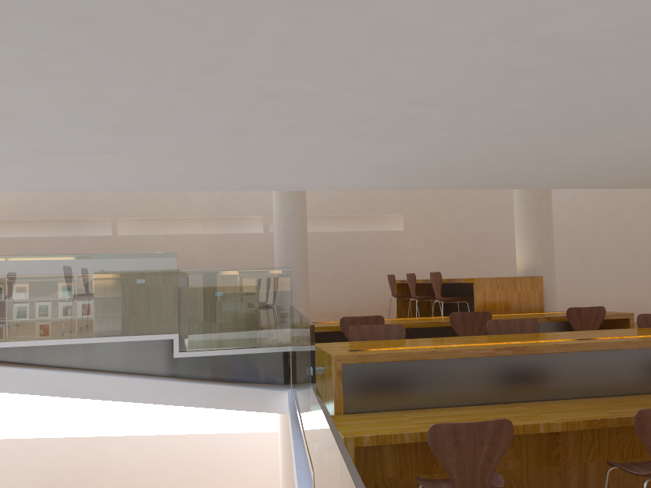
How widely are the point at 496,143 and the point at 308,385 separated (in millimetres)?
2861

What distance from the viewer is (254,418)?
34.2 feet

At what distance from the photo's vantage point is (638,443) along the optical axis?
389 cm

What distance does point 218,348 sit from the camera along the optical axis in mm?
6621

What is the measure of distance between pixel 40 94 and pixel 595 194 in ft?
31.3

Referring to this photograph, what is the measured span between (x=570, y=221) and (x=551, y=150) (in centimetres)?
937

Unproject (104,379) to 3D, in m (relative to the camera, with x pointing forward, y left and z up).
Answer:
(6.33, 2.01, -1.23)

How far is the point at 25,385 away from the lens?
6164 millimetres

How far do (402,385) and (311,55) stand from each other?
3191 mm

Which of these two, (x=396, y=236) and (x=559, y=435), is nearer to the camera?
(x=559, y=435)

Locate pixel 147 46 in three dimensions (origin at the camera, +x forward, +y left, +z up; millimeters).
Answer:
(690, 177, 196)

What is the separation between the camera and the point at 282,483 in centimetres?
857

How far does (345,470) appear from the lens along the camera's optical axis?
6.82ft

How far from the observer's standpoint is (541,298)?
7258 millimetres

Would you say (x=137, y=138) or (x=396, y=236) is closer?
(x=137, y=138)

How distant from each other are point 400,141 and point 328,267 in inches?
371

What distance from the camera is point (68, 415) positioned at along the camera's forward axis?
1000 cm

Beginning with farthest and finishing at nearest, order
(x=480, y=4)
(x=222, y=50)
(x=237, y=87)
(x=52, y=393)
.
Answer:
1. (x=52, y=393)
2. (x=237, y=87)
3. (x=222, y=50)
4. (x=480, y=4)

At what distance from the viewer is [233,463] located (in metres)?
10.2

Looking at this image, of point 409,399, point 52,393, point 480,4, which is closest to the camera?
point 480,4

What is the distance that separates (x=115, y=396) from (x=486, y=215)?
22.3 ft

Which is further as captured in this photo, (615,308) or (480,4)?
(615,308)

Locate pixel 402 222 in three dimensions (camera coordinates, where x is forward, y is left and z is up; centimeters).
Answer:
(1092, -122, 33)
